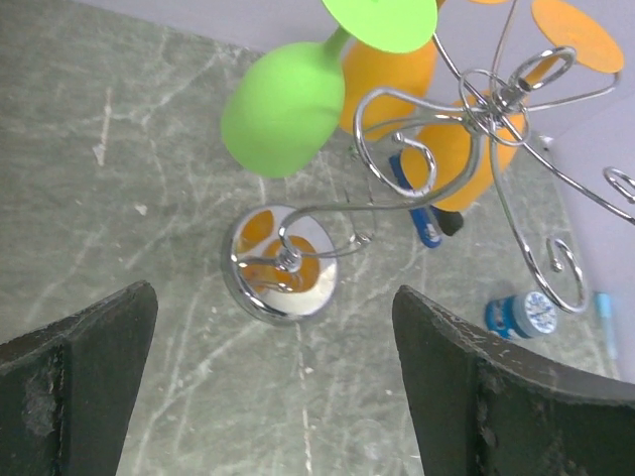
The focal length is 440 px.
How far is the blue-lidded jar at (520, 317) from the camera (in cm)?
59.3
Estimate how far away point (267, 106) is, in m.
0.292
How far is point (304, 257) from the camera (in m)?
0.518
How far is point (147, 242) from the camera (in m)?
0.467
